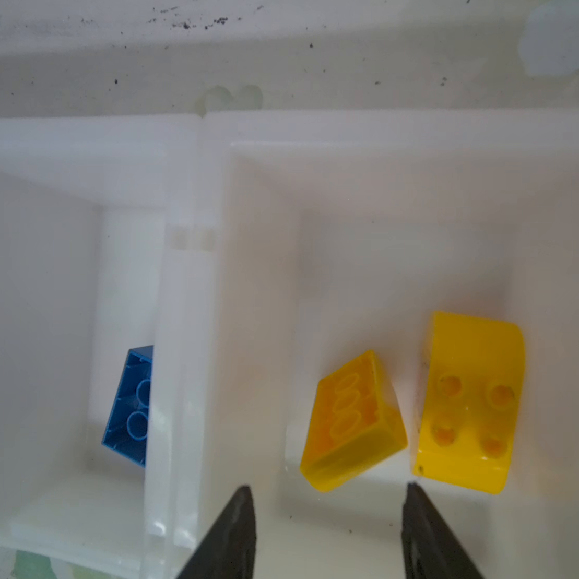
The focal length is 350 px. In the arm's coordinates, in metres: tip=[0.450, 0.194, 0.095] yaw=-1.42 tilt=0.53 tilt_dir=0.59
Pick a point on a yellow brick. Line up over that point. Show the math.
Yellow brick: pixel (356, 433)
Where the gripper would land: (350, 444)
Gap right in the picture: about 0.003 m
Gap up in the picture: about 0.004 m
Picture right, in the arm's axes = (cos(yaw), sin(yaw)) = (cos(-1.42), sin(-1.42)) = (0.150, -0.989)
Picture up, in the arm's axes = (-sin(yaw), cos(yaw)) = (0.989, 0.150)
Move = gap right * picture right + gap up * picture up = 0.003 * (0.150, -0.989) + 0.004 * (0.989, 0.150) = (0.004, -0.002) m
New position = tip + move = (0.450, 0.194) + (0.004, -0.002) = (0.454, 0.192) m
Length of the move = sqrt(0.004^2 + (-0.002)^2) = 0.004 m
Lined up to begin with (within 0.02 m)? 0.004 < 0.02, so yes
